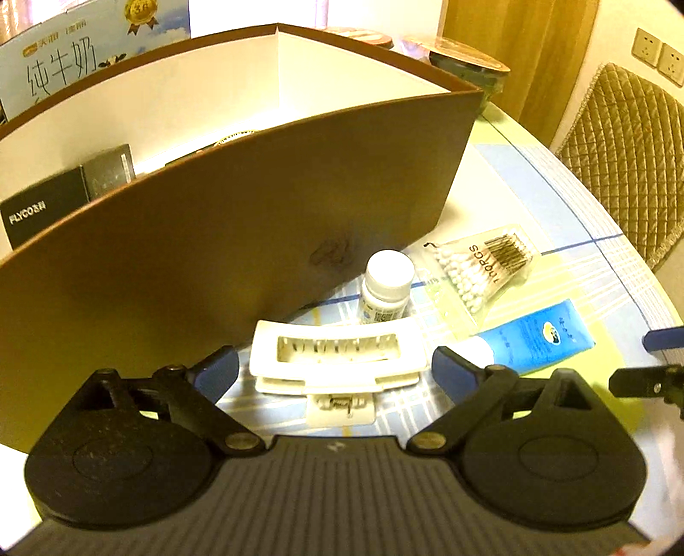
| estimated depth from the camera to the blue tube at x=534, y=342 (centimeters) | 16.6 |
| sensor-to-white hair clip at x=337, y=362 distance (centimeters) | 15.3 |
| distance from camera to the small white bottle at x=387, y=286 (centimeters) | 15.5 |
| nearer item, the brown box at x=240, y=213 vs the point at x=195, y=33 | brown box at x=240, y=213 |
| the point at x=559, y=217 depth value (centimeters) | 26.9 |
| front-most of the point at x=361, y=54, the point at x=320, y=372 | point at x=320, y=372 |
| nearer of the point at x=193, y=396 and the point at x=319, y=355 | point at x=193, y=396 |
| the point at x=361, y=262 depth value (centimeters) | 19.7 |
